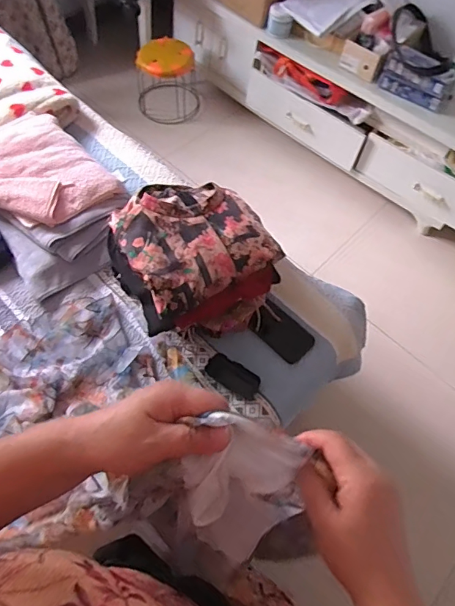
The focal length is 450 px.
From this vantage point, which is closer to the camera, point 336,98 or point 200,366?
point 200,366

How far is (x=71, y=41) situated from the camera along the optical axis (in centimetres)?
203.6

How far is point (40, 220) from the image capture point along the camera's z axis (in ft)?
3.170

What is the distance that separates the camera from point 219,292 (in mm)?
823

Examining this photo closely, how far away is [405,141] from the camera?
156.3cm

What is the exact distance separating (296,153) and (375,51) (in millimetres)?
542

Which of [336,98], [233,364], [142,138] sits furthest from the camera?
[142,138]

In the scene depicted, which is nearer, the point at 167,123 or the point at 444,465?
the point at 444,465

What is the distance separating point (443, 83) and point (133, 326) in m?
1.221

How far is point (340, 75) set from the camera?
1565 millimetres

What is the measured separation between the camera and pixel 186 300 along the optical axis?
31.20 inches

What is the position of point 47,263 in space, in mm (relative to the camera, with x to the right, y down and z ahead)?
(-399, -89, 961)

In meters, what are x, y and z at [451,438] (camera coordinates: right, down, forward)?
(0.686, 0.409, 1.465)

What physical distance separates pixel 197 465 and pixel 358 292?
148.5 centimetres

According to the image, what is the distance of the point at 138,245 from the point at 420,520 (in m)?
1.183

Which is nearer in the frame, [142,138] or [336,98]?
[336,98]

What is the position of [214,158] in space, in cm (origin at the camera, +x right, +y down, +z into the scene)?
(-5.7, -64.1, 191.0)

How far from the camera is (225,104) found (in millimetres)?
1991

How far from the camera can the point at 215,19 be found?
177.1 centimetres

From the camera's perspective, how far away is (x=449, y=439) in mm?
1468

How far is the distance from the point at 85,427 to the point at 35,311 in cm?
70.6

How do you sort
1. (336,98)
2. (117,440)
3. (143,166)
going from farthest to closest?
(336,98) → (143,166) → (117,440)

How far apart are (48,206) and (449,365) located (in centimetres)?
146.2
